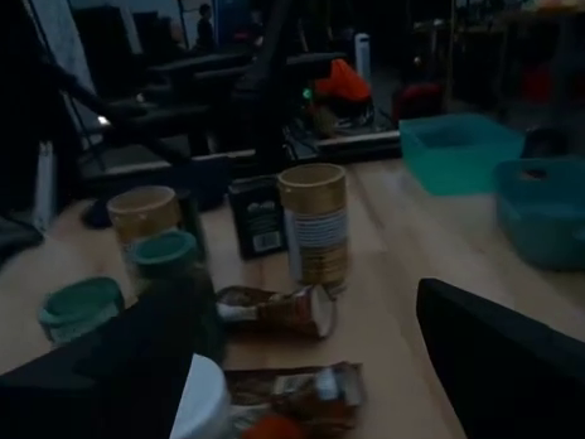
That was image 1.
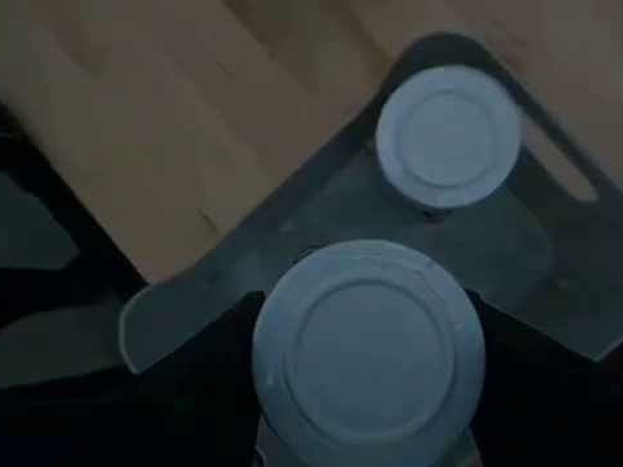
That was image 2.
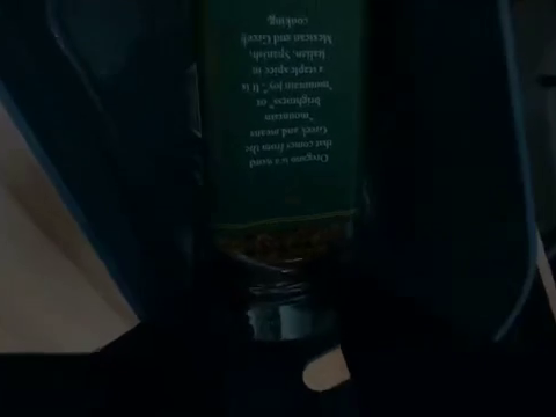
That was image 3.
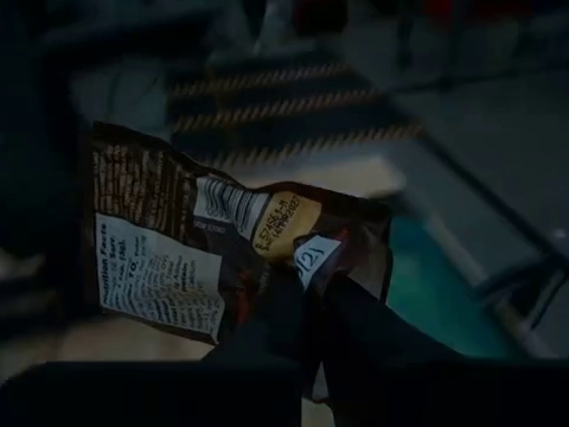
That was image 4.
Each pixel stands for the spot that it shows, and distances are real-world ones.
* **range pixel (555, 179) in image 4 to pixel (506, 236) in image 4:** 524 mm
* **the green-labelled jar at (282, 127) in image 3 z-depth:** 85 mm
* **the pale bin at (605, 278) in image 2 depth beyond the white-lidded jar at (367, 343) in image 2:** 106 mm
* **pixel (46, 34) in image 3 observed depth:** 101 mm
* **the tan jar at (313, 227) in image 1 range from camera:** 354 mm
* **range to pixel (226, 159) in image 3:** 84 mm
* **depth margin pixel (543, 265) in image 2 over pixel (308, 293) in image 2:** 147 mm
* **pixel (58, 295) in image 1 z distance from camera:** 224 mm
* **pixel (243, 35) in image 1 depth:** 1330 mm
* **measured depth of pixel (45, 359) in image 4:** 350 mm
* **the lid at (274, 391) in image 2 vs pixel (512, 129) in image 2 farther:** Pixel (512, 129) in image 2
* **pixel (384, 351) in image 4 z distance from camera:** 61 mm
